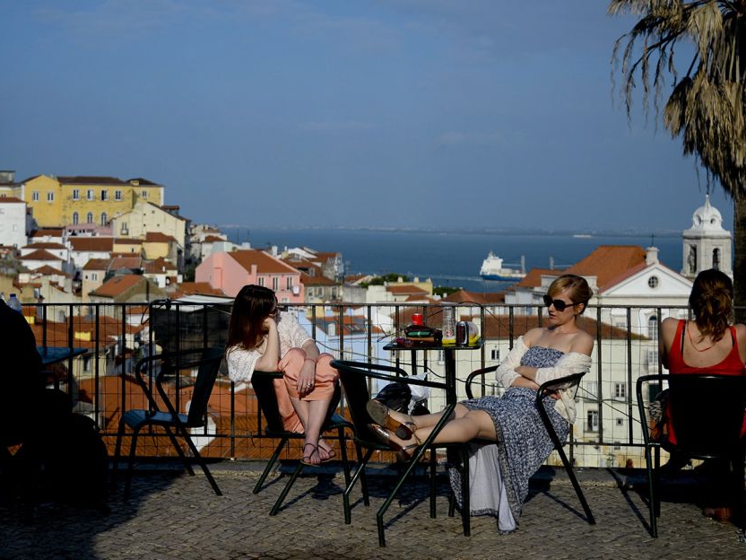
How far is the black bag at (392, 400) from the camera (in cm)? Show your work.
Endpoints: (372, 399), (412, 399)
Actual size ≈ 19.9 cm
Apparent size = 412 − 372 = 40 px
Focal length ≈ 1020 px
Distance = focal length × actual size ÷ apparent size = 1020 × 19.9 ÷ 40 = 507.4 cm
